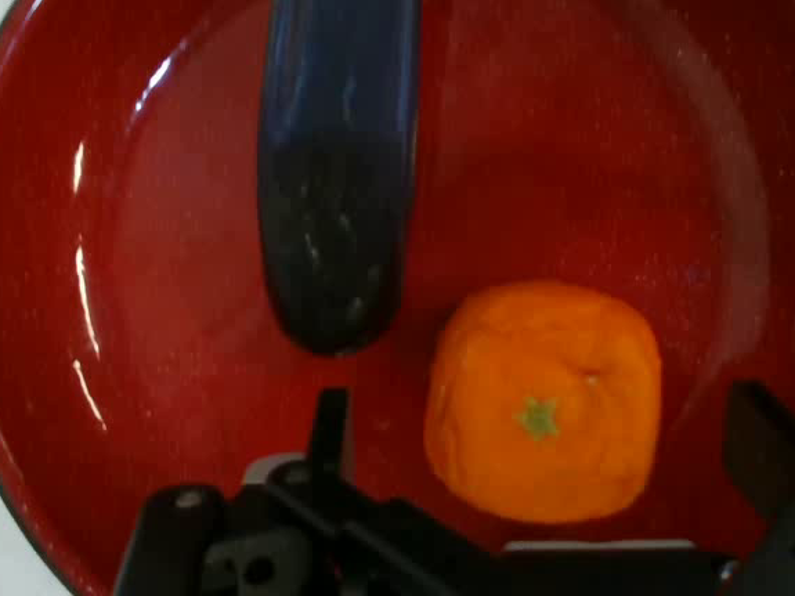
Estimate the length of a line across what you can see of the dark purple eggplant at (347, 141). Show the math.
Actual size ≈ 3.8 cm
Opposite edges: (259, 138), (415, 145)
Apparent size = √((415 - 259)² + (145 - 138)²) = 156 px
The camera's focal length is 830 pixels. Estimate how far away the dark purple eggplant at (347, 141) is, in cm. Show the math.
Depth = focal length · actual size / apparent size = 830 · 3.8 / 156 = 20.2 cm
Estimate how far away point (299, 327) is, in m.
0.206
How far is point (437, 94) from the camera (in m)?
0.246
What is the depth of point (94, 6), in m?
0.237
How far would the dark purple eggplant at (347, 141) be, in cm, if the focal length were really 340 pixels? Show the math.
Depth = focal length · actual size / apparent size = 340 · 3.8 / 156 = 8.3 cm
